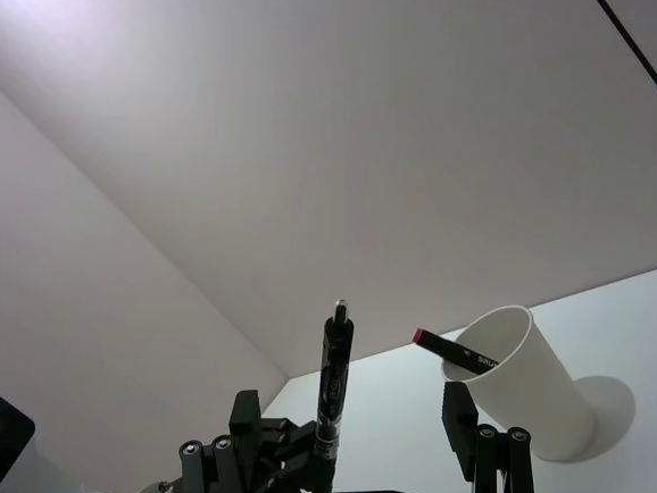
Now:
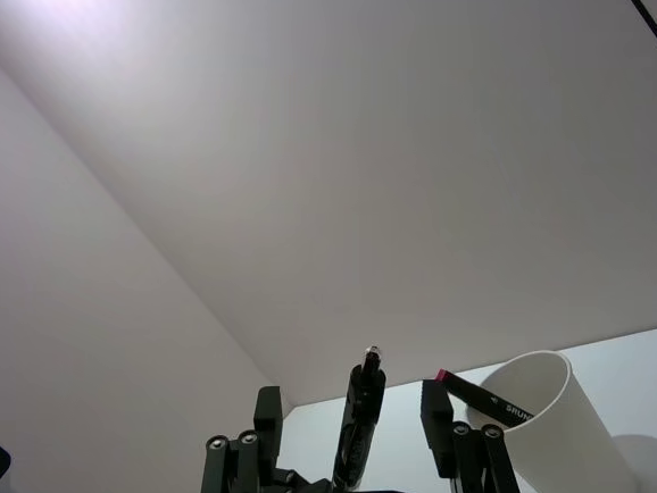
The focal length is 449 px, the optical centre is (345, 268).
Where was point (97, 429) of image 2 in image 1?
[98, 413]
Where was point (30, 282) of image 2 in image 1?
[19, 276]
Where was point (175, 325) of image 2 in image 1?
[165, 309]
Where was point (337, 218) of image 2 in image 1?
[314, 196]
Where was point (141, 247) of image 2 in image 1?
[125, 235]
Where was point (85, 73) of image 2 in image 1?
[54, 64]
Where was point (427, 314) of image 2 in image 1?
[406, 281]
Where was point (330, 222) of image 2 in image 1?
[308, 199]
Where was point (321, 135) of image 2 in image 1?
[294, 116]
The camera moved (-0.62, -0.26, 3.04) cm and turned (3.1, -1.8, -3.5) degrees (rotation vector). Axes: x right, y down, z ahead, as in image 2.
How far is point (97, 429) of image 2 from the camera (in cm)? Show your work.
Match in image 1: (98, 413)
Lens distortion: small
Corrected for the turn = (98, 413) rotated by (-3.1, 1.8, 3.5) degrees = (103, 422)
Disparity in y = 422 - 429 = -7 px, too small to triangulate
Estimated depth ≈ 70.2 cm
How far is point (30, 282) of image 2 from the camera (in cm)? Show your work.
Match in image 1: (19, 276)
Lens distortion: small
Corrected for the turn = (19, 276) rotated by (-3.1, 1.8, 3.5) degrees = (39, 281)
Disparity in x = 39 - 30 = 9 px, too small to triangulate
Estimated depth ≈ 71.9 cm
